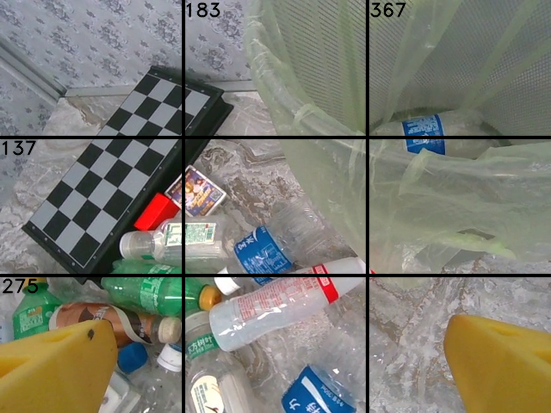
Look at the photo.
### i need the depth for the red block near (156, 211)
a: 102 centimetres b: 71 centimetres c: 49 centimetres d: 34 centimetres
c: 49 centimetres

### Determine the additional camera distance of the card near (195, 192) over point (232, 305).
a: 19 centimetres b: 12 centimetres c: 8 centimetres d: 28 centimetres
b: 12 centimetres

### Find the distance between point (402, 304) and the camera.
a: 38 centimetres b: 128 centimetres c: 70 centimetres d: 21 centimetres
a: 38 centimetres

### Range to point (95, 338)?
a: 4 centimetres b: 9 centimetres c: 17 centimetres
b: 9 centimetres

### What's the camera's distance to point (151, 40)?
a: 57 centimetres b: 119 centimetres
a: 57 centimetres

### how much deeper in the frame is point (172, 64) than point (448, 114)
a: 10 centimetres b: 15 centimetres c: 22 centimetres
c: 22 centimetres

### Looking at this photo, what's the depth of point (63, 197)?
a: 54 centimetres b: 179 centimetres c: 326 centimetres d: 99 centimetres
a: 54 centimetres

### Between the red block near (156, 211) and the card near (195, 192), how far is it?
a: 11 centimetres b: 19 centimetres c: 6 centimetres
c: 6 centimetres

